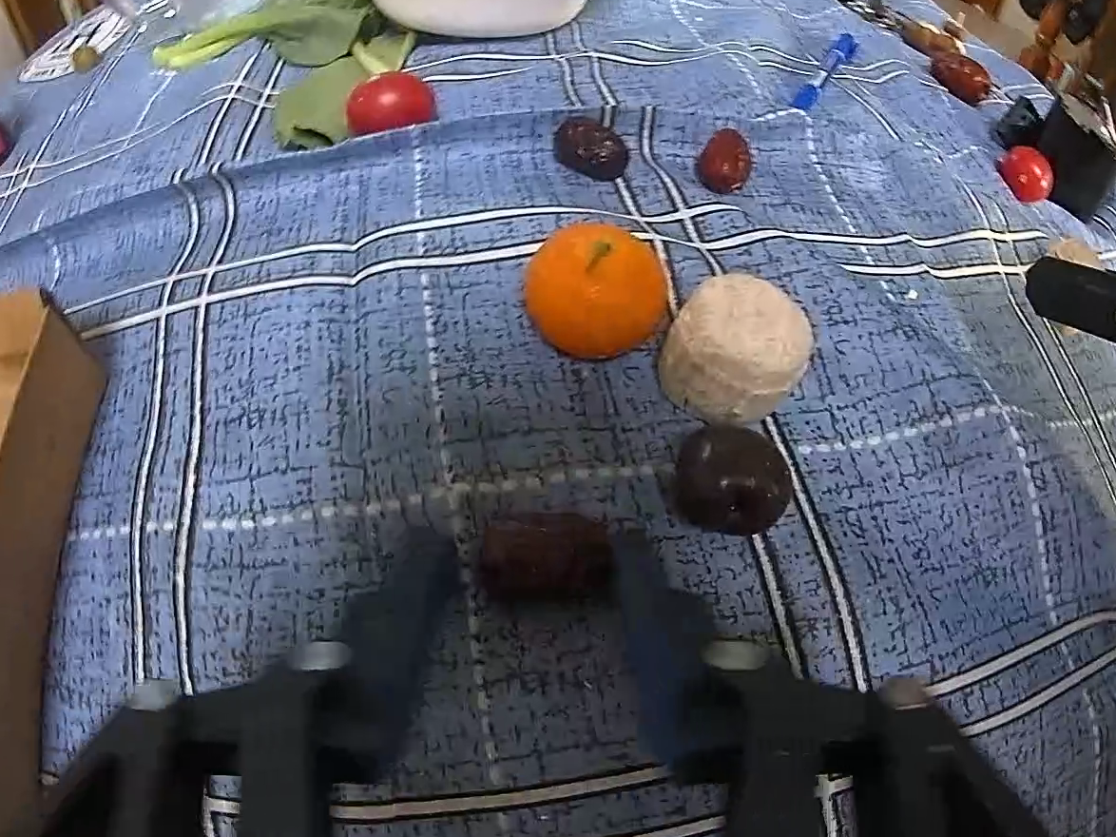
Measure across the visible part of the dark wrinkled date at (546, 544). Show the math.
Physical size ~ 1.8 cm
Endpoints: (546, 514), (546, 599)
Size in pixels = 599 - 514 = 85 px
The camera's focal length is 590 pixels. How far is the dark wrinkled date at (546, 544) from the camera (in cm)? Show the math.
Depth = focal length * physical size / size in pixels = 590 * 1.8 / 85 = 12.5 cm
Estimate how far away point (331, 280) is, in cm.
16.6
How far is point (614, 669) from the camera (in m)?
0.111
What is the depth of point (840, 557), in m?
0.123
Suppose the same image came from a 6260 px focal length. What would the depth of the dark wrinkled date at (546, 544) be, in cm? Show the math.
Depth = focal length * physical size / size in pixels = 6260 * 1.8 / 85 = 132.6 cm
